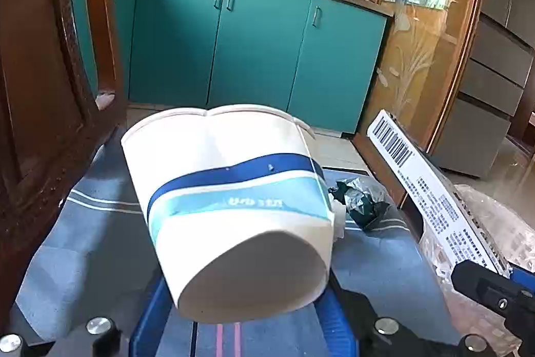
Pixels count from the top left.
- Not the length, the width: how wide is the squashed white paper cup at column 234, row 206?
- The estimated width of the squashed white paper cup at column 234, row 206 is 59mm.
